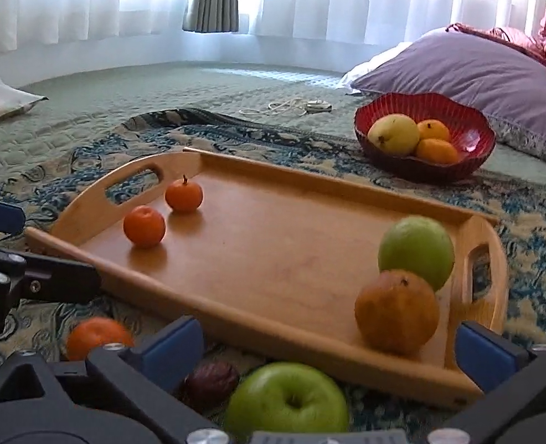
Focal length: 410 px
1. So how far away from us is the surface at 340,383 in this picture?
8.7 inches
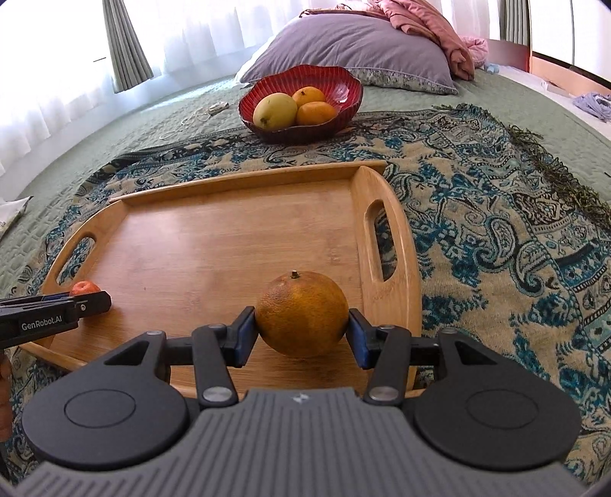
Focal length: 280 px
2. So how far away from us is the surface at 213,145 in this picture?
17.9 inches
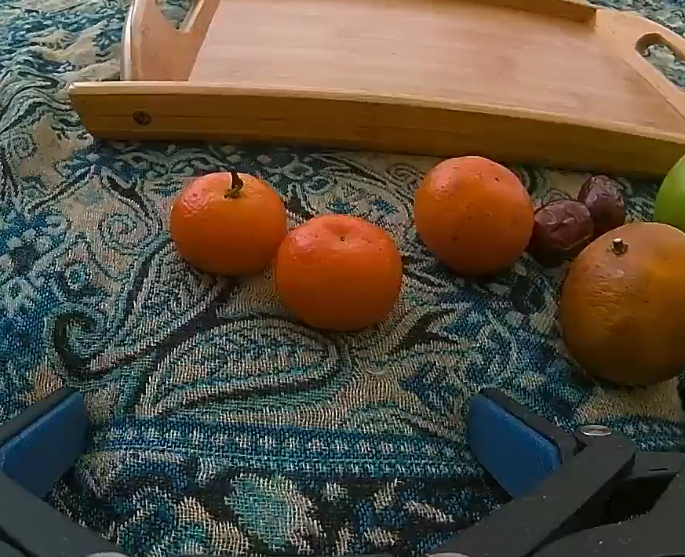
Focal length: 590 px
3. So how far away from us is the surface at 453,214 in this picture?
7.0 inches
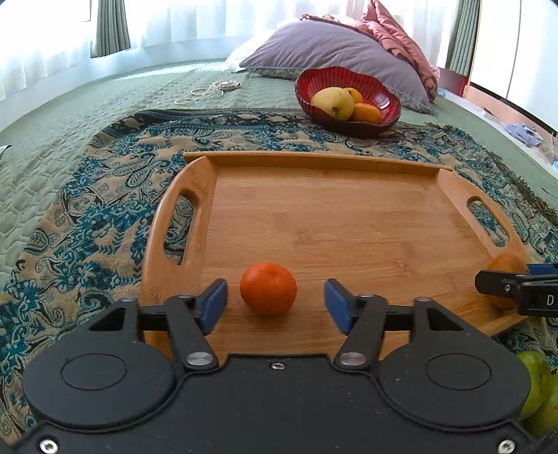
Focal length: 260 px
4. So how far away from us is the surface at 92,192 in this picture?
10.2 inches
